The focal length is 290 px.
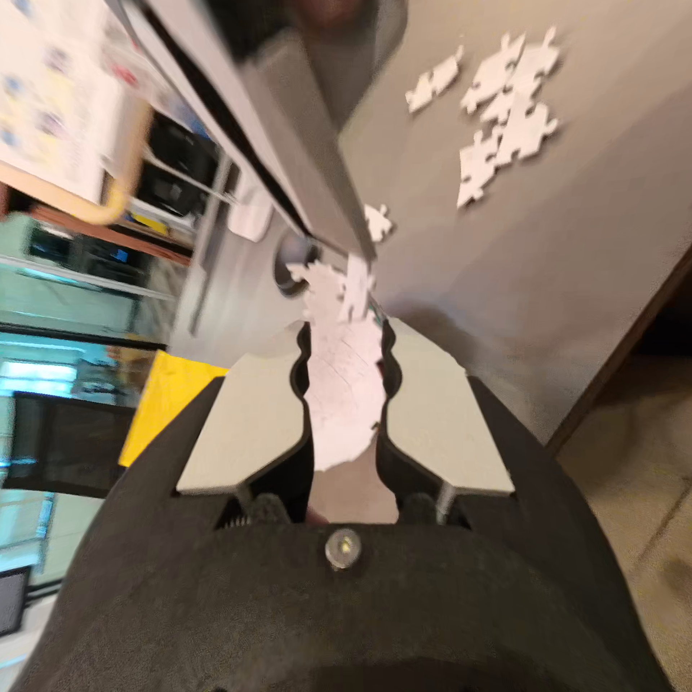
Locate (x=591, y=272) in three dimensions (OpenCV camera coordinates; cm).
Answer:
(11.2, -3.4, 13.2)

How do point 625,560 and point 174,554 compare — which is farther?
point 625,560

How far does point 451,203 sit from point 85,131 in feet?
1.330

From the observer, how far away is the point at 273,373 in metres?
0.093

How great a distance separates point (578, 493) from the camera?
2.38 inches

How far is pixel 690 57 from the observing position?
4.68 inches

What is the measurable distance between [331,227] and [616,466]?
0.168 meters

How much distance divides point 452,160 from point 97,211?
1.296 ft

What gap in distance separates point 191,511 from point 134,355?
4676 millimetres

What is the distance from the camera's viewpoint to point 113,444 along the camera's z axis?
39.76 inches

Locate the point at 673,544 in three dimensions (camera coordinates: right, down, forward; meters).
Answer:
(0.122, 0.074, 0.109)

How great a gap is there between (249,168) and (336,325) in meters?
0.075

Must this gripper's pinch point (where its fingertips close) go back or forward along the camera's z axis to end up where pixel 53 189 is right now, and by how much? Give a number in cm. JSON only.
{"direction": "forward", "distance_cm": 19.8}

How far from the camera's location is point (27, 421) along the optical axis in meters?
0.916

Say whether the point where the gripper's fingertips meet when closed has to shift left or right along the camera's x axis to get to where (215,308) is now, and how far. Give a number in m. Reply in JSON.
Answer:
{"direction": "left", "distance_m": 0.231}

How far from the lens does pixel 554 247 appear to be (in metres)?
0.145

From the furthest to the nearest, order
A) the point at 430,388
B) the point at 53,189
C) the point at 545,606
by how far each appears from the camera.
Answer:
the point at 53,189
the point at 430,388
the point at 545,606

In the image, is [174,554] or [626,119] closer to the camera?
[174,554]

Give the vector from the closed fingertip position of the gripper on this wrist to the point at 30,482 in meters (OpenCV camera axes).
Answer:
(-1.075, 0.475, 0.846)

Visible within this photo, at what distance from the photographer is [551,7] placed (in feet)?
0.532

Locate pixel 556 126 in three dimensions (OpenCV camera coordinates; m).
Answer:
(0.108, -0.112, 0.149)

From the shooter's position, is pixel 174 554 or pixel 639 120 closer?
pixel 174 554

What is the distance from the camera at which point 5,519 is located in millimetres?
3606

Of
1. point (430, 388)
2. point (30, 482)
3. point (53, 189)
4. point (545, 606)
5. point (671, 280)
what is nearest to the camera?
point (545, 606)

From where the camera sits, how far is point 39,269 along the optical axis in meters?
3.007

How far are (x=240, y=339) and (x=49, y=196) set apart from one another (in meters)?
0.272

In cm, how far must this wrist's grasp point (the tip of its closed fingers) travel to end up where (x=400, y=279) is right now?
9.0
